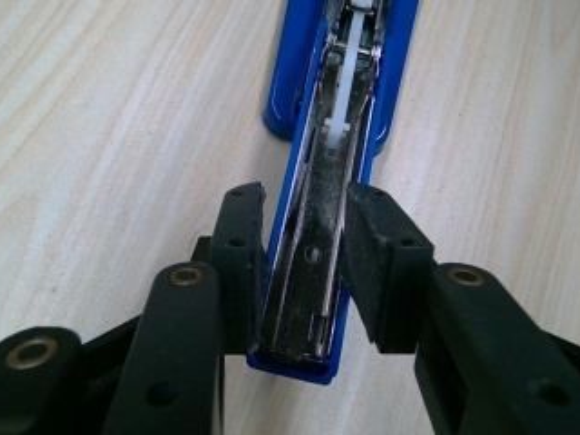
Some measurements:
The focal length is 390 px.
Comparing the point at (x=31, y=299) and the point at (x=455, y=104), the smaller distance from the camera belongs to the point at (x=31, y=299).
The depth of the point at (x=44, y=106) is 6 in.
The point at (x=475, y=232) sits 6 in from the camera.
